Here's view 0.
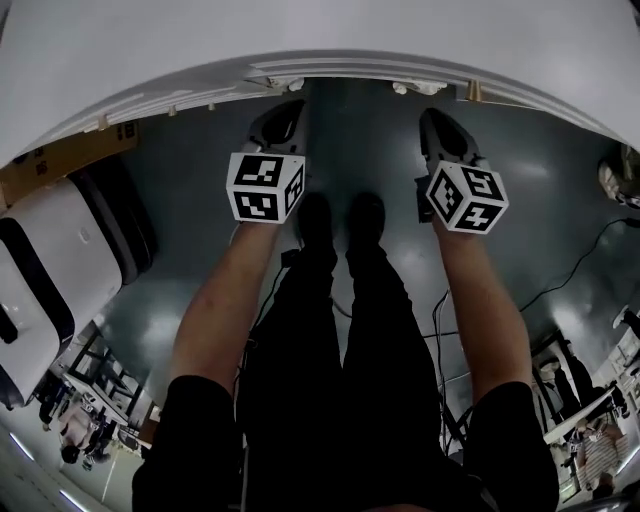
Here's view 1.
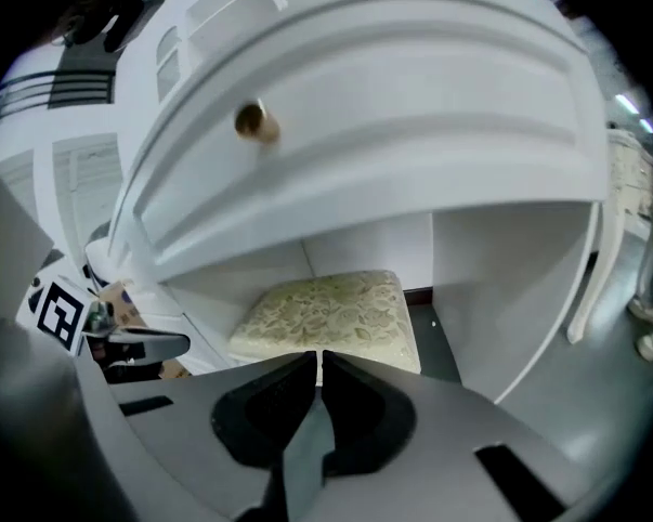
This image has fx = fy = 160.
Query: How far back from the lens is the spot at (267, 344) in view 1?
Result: 254 mm.
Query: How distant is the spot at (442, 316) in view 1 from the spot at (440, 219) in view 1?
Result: 406 mm.
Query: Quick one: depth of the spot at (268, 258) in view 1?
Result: 528 mm.
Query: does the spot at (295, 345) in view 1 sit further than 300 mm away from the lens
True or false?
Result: False.
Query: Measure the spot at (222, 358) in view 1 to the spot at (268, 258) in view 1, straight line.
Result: 329 mm.
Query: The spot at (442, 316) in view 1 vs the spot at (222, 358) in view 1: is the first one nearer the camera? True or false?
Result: False.
